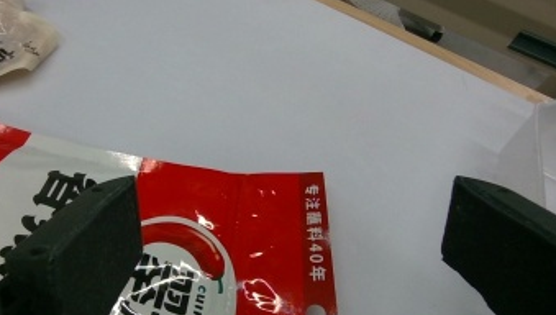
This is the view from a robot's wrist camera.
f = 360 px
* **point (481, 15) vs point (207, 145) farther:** point (481, 15)
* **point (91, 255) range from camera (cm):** 7
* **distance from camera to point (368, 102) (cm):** 29
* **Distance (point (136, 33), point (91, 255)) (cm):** 25
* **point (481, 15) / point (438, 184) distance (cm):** 123
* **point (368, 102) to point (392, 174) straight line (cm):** 8
